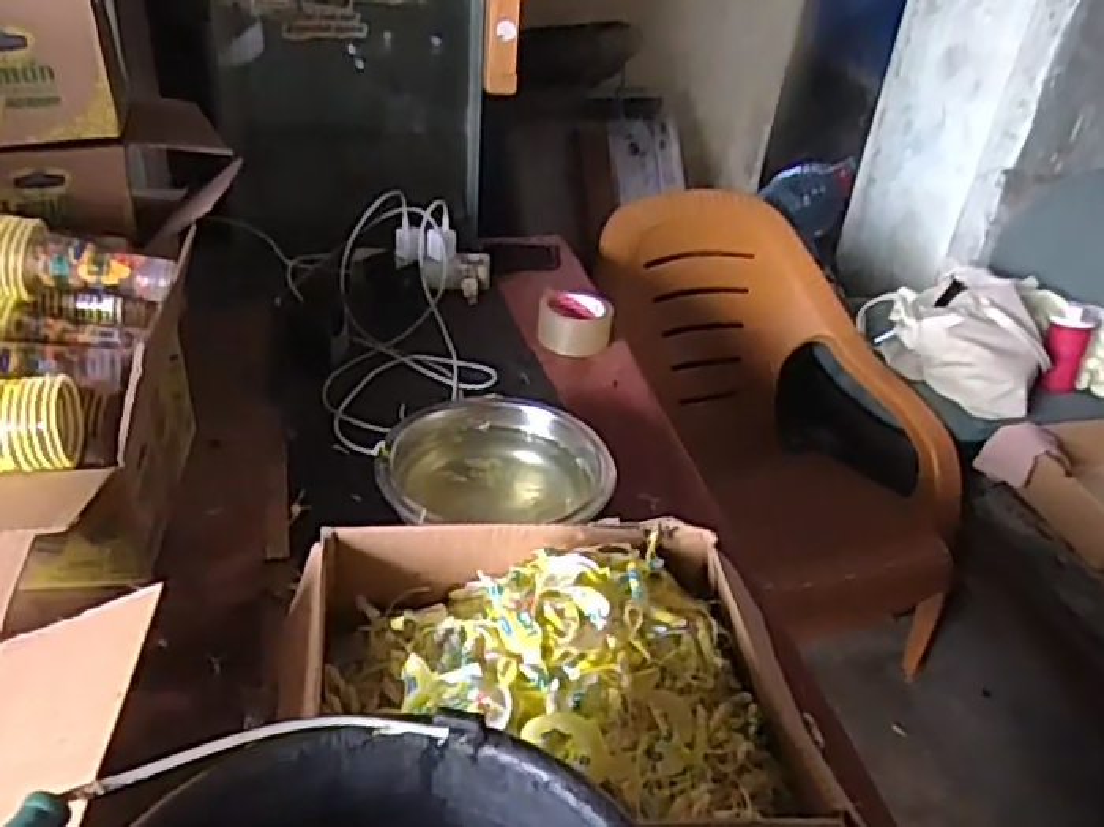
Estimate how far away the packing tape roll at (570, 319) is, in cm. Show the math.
Opposite edges: (536, 322), (613, 322)
Actual size: about 10.3 cm
Apparent size = 613 - 536 = 77 px
Focal length: about 920 px
Depth = focal length * actual size / apparent size = 920 * 10.3 / 77 = 123.1 cm
